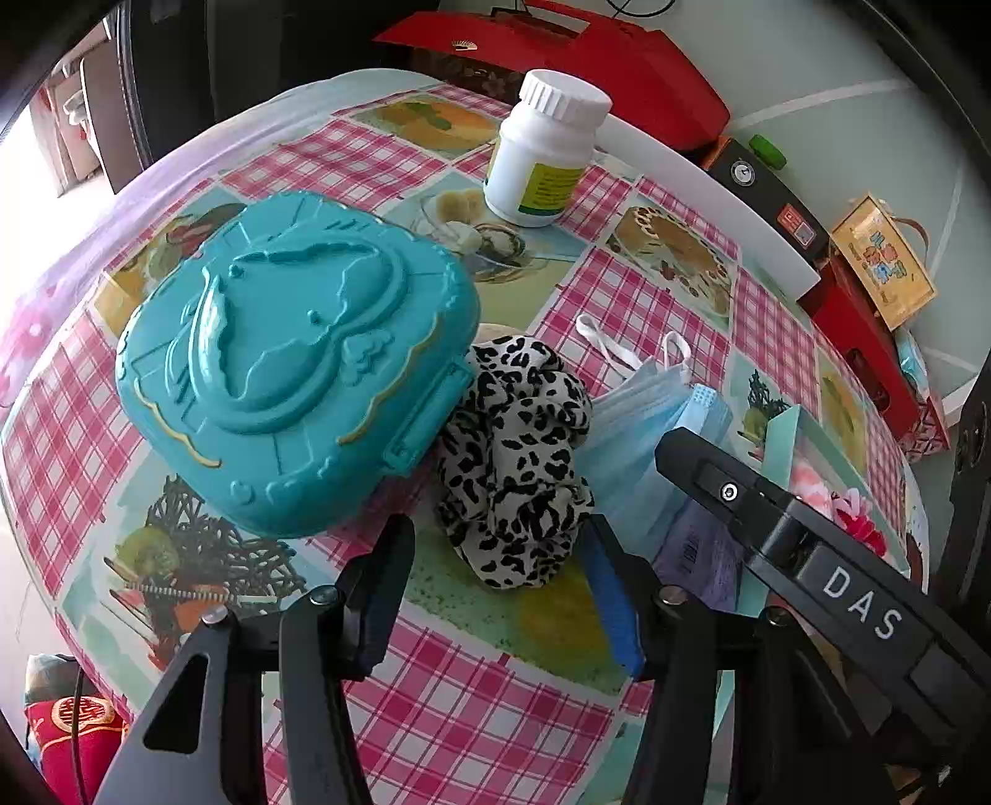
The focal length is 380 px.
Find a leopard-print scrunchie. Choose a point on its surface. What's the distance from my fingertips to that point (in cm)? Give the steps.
Where the fingertips would meet: pixel (493, 525), depth ≈ 13.1 cm
Leopard-print scrunchie: pixel (511, 507), depth ≈ 10.9 cm
Ahead = object depth - fingertip depth = 10.9 - 13.1 = -2.2 cm
Right of the fingertips ≈ 0.5 cm
Down from the fingertips ≈ -1.1 cm
Straight-line distance = sqrt(ahead^2 + right^2 + down^2) = sqrt((-2.2)^2 + 0.5^2 + (-1.1)^2) = 2.5 cm
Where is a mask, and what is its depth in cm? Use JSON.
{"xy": [631, 417], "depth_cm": 15.4}
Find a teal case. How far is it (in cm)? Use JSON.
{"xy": [294, 367], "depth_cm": 6.2}
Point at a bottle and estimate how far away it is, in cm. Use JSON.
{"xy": [542, 155], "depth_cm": 17.1}
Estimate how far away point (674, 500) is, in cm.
14.5
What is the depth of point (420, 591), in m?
0.13
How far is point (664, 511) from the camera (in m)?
0.14
